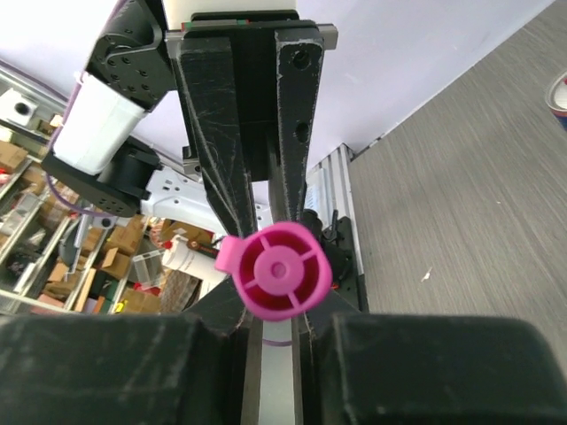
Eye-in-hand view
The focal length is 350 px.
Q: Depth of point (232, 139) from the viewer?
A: Approximately 15.9 cm.
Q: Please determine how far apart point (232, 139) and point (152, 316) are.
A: Approximately 13.2 cm.
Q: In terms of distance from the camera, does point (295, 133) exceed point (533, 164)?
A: No.
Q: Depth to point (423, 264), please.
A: Approximately 46.5 cm.
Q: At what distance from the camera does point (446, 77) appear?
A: Approximately 61.8 cm.
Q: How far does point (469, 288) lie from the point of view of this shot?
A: Approximately 40.1 cm.
